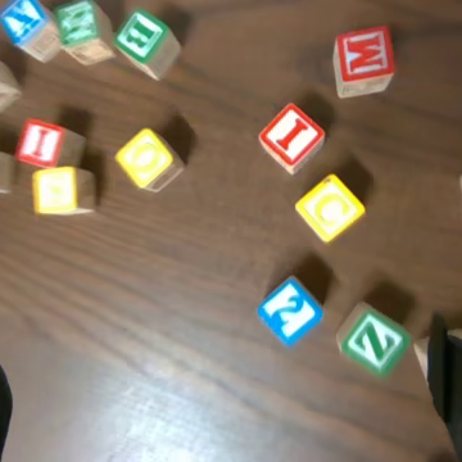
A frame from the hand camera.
- Cropping away the half of the image without the red-lettered cube at (365, 57), which half would be kept, right or left?
1) left 2) right
- 2) right
- To push the yellow-topped cube at (330, 207) out of the shot without it ever being centred, should the camera turn right or left?
1) left 2) right
- 1) left
- Turn the image a quarter turn anticlockwise: which of the yellow-topped cube at (330, 207) or the red-lettered cube at (365, 57) is then nearer the left-hand edge?
1) the red-lettered cube 2) the yellow-topped cube
- 1) the red-lettered cube
